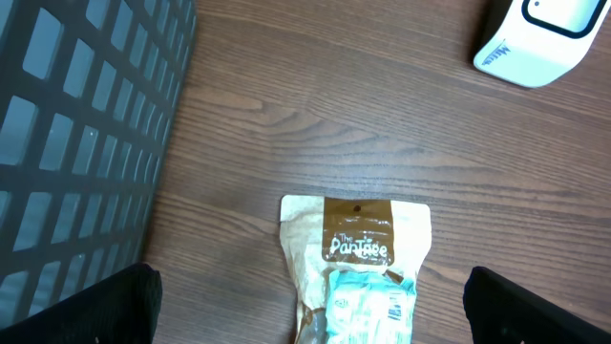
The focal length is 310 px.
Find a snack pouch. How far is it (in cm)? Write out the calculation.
Position in the image: (355, 243)
Opposite edges: (289, 269), (417, 274)
Size in pixels = √((417 - 289)² + (274 - 269)²) = 128 px
True size ≈ 12.4 cm
Distance from the camera = focal length · true size / size in pixels = 310 · 12.4 / 128 = 30.0 cm
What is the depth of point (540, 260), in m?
0.342
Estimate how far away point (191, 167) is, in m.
0.331
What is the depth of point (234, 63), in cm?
34.6
